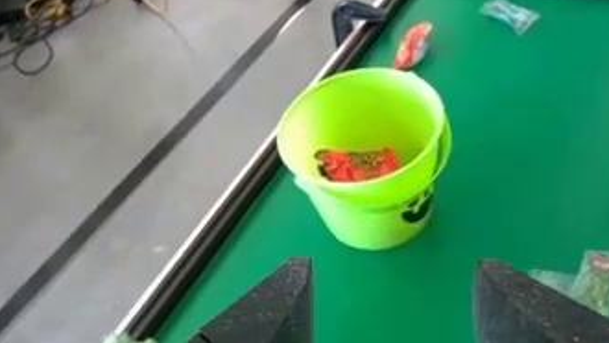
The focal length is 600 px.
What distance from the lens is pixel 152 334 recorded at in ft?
1.84

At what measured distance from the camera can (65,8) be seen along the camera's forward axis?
9.574 ft

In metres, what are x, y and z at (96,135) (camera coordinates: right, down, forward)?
(-0.754, -0.130, 2.230)

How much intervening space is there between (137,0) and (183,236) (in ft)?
4.98

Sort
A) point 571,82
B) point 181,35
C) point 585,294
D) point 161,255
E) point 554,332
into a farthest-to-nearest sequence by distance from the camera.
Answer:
point 181,35 > point 161,255 > point 571,82 > point 585,294 > point 554,332

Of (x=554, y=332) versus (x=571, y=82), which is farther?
(x=571, y=82)

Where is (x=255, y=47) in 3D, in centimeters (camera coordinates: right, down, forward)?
(-18.9, -48.9, 237.9)

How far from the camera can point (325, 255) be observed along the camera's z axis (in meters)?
0.58

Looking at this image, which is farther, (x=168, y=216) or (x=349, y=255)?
(x=168, y=216)

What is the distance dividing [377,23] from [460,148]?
24.7 centimetres

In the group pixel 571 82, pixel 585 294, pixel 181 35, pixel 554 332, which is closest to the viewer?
pixel 554 332

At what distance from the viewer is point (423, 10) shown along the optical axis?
0.81 m

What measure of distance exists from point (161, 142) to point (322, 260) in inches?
63.95

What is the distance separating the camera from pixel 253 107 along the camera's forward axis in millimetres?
2117

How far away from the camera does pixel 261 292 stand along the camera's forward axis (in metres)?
0.09

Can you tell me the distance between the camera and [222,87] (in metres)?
2.25

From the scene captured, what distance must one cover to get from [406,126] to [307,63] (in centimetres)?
167.7

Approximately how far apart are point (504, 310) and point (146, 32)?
8.956ft

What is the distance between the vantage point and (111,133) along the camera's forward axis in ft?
7.28

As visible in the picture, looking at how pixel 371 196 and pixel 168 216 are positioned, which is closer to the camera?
pixel 371 196

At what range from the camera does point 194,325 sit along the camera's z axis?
1.837 ft

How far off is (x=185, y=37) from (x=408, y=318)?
2.23 meters

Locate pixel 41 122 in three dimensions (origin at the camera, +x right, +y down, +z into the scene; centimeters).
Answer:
(-100.9, -18.7, 236.4)
